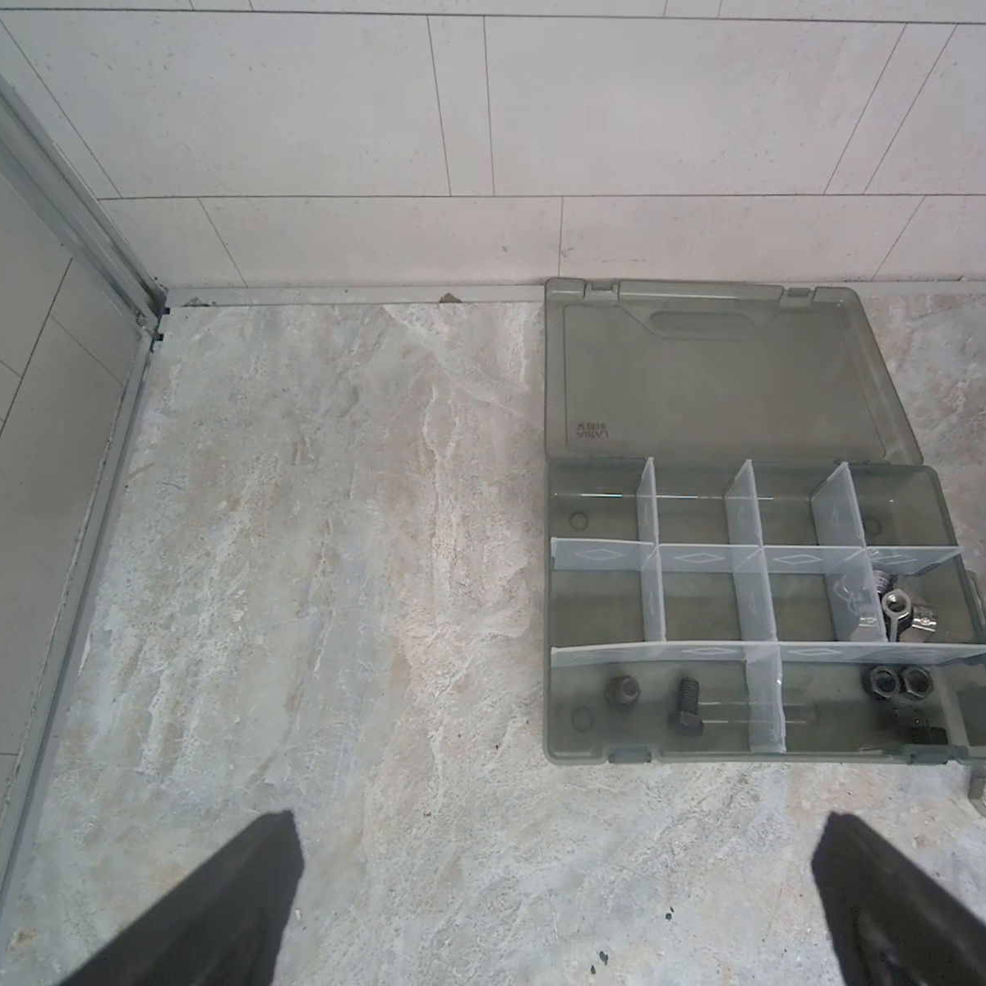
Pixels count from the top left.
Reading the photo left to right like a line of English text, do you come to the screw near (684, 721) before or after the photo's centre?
After.

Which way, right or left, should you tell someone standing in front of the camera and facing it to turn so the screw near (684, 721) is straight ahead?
Left.

